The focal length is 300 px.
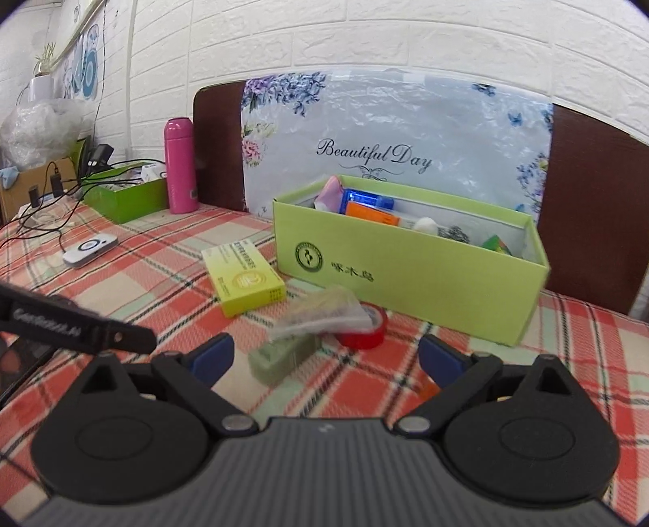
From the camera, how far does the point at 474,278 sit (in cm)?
23.4

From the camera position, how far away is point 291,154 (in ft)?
1.52

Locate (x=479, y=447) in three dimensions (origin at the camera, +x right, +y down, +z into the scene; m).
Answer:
(0.030, 0.036, 0.044)

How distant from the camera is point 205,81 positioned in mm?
524

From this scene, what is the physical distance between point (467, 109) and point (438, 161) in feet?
0.27

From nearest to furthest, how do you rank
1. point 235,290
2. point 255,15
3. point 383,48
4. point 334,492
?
1. point 334,492
2. point 235,290
3. point 383,48
4. point 255,15

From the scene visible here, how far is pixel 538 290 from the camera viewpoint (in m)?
0.21

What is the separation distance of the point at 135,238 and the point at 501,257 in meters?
0.51

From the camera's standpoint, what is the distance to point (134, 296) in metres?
0.30

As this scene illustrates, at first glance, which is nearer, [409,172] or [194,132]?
[409,172]

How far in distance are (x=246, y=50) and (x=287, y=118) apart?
0.620ft

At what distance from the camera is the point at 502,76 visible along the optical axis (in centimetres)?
28.7

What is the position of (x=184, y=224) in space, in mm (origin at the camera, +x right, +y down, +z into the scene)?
(-247, -66, 490)

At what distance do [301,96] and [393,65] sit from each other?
0.15m

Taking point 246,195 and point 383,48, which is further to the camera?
point 246,195

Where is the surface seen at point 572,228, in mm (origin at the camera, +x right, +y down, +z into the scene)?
(322, -44, 293)

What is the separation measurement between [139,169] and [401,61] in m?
0.66

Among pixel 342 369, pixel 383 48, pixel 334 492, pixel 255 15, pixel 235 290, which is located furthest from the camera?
pixel 255 15

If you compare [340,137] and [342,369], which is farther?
[340,137]

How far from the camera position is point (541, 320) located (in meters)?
0.27

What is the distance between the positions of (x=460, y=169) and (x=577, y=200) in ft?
0.55

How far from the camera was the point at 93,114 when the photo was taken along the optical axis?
83.9cm

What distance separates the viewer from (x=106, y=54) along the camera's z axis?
0.68 m
